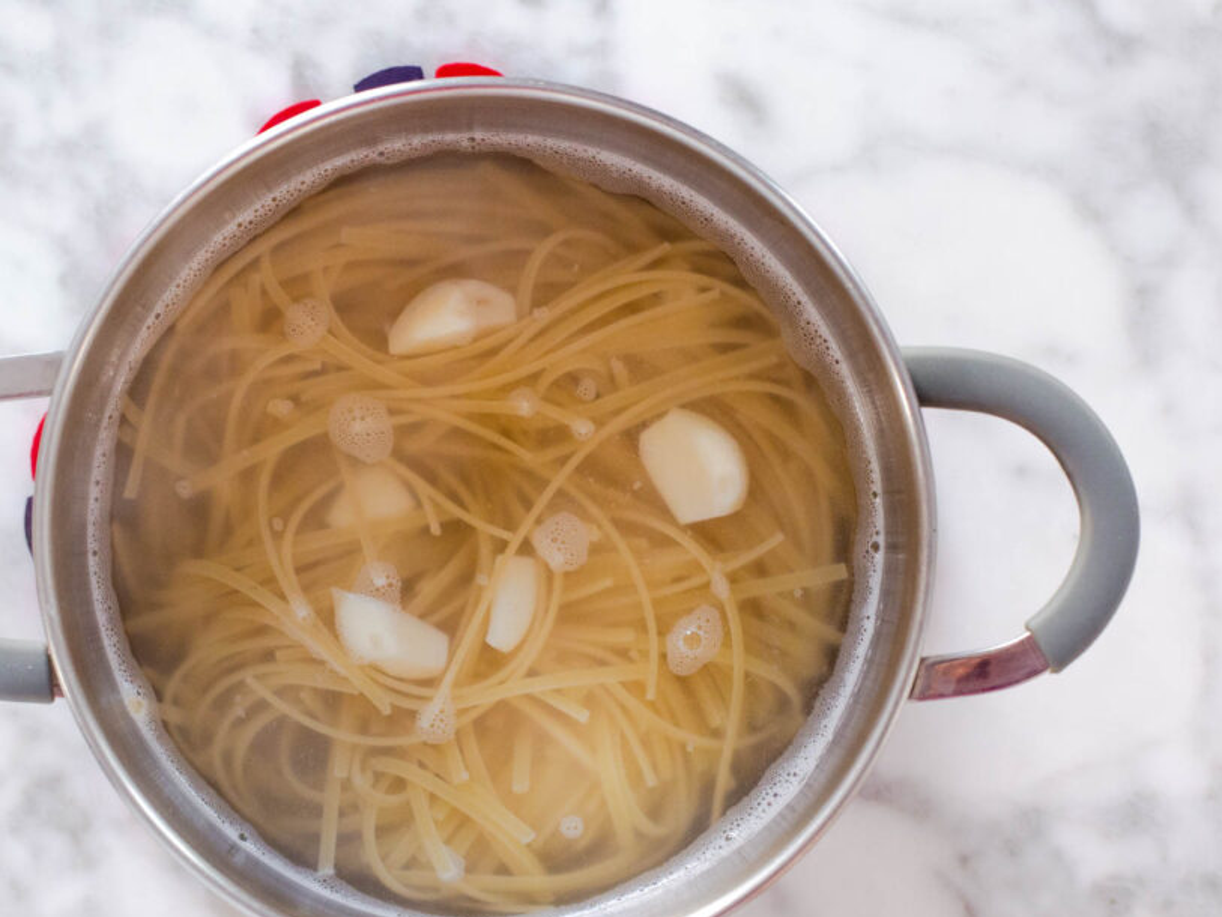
distance from the garlic clove at column 448, row 316 to the stainless steel pot at column 659, row 173 is roughly 0.07 metres
distance from the surface at column 1117, row 824 to the pot rim at column 902, row 436 is roughly 0.16 metres
distance from the surface at column 1093, row 459 to the surface at column 677, row 233 is roughly 0.12 metres
The distance between the lens and the stainless steel pot at column 659, row 173 is 0.46 metres.
From the lens, the pot rim at column 902, row 436 is about 0.45 metres away.
